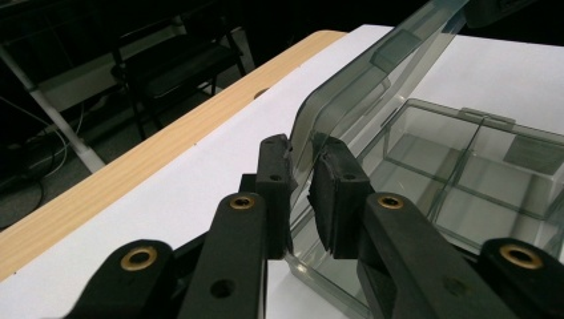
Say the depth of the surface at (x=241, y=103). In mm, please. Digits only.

440

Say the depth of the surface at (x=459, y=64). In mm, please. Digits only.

385

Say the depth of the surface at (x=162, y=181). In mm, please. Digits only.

307

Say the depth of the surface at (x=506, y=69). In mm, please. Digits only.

361

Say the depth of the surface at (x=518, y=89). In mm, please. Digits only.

329

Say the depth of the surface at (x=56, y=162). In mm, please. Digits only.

1449

